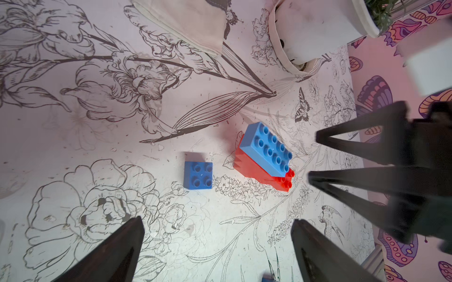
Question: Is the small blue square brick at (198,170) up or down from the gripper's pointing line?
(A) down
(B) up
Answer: (A)

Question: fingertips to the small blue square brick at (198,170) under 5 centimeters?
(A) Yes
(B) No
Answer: (B)

